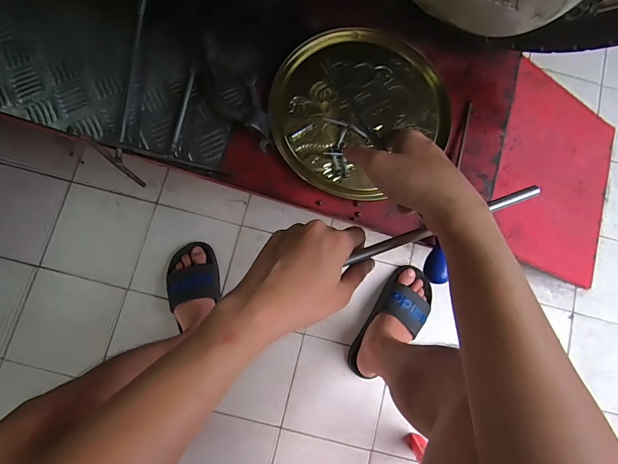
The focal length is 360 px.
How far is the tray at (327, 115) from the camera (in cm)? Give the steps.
Opposite edges: (268, 113), (451, 113)
True size ≈ 26.9 cm
Size in pixels = 451 − 268 = 183 px
Depth = focal length × true size / size in pixels = 360 × 26.9 / 183 = 52.9 cm
